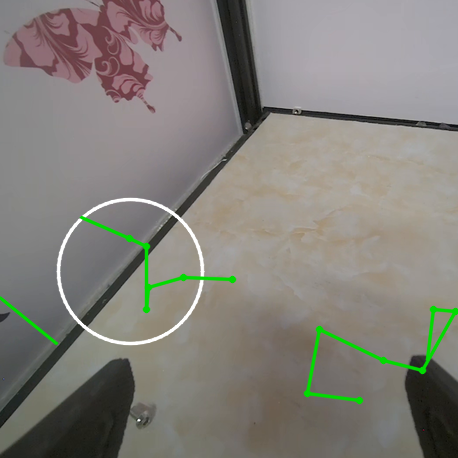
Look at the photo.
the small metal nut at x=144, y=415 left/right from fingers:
3.0 inches left
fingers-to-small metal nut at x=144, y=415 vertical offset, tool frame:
4.0 inches down
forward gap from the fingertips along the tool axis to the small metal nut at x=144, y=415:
1.9 inches
